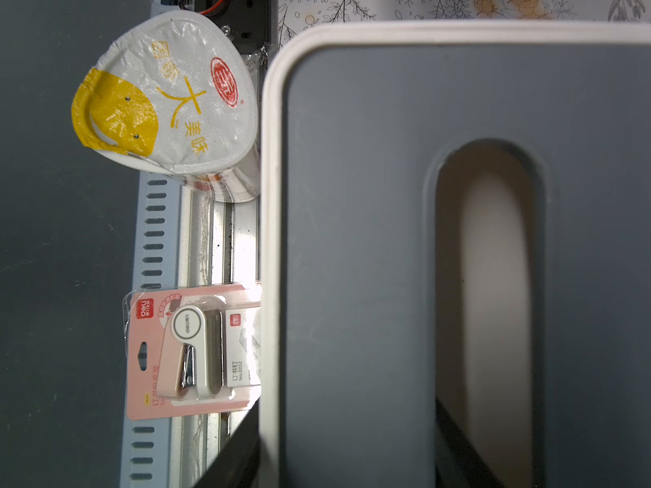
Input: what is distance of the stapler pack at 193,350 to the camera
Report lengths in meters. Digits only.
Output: 0.213
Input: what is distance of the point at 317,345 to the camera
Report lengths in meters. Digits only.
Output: 0.074
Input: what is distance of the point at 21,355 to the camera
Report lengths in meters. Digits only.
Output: 0.251
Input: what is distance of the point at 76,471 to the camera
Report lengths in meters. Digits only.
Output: 0.234
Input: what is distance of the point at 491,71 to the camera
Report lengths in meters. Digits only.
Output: 0.072
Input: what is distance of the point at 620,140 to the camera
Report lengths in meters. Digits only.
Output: 0.071
